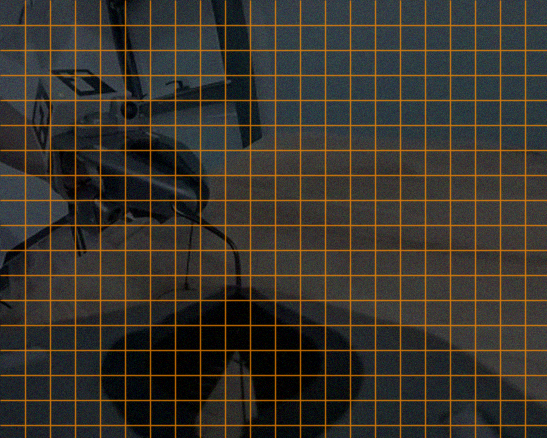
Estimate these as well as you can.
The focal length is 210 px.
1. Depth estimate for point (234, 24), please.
approx. 25.8 in
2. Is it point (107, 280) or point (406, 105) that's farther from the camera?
point (406, 105)
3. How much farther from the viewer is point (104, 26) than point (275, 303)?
approx. 25.8 in
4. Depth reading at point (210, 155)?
approx. 48.2 in
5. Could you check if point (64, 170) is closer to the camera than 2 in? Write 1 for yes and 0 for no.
0
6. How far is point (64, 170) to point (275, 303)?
approx. 7.6 in
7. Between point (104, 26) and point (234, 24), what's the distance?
approx. 40.5 in
